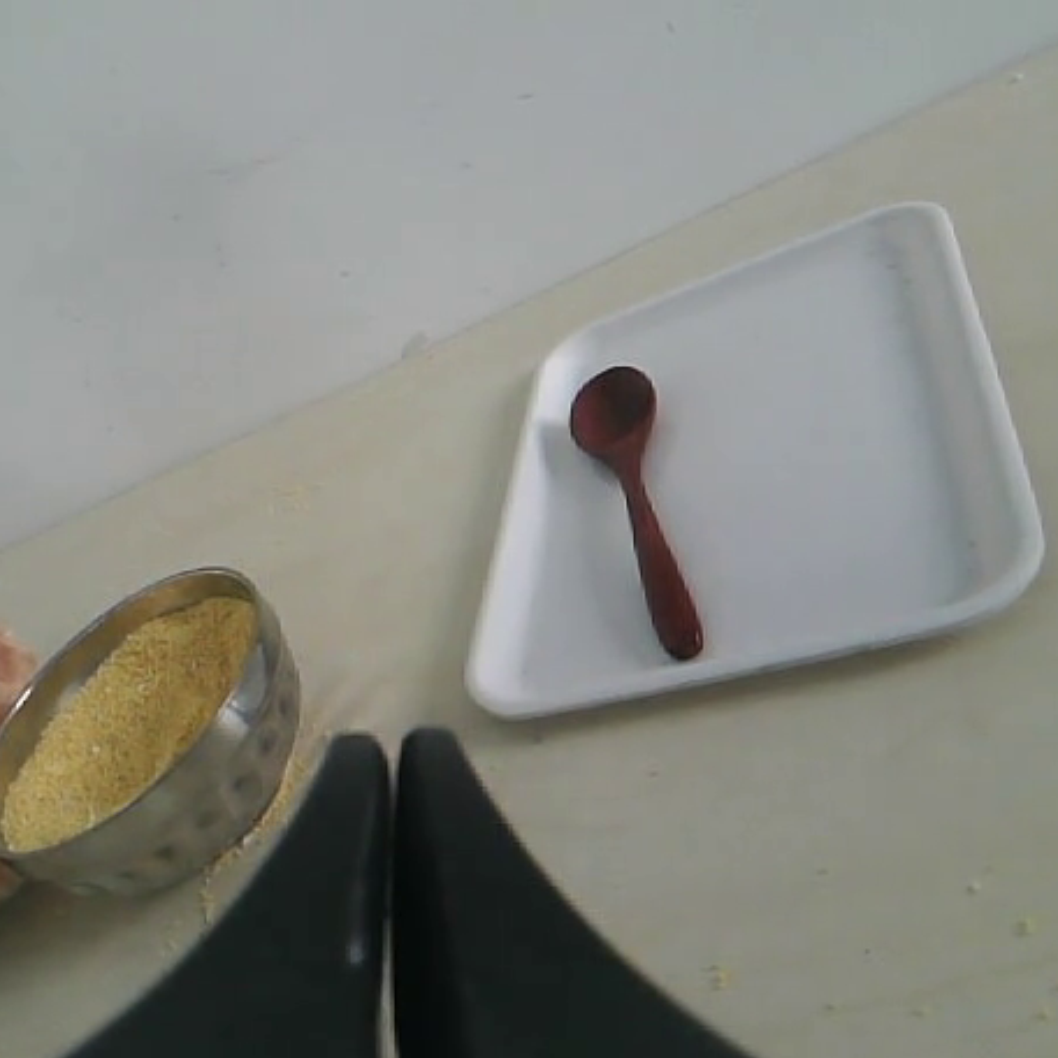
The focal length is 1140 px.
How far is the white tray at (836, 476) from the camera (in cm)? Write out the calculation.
Real span ≈ 19.4 cm
Edge pixels: (500, 538), (1002, 394)
Span in pixels = sqrt((1002 - 500)^2 + (538 - 394)^2) = 522 px
Depth = focal length * real span / span in pixels = 1140 * 19.4 / 522 = 42.4 cm
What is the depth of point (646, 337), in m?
0.571
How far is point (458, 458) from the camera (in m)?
0.587
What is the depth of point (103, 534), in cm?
77.9
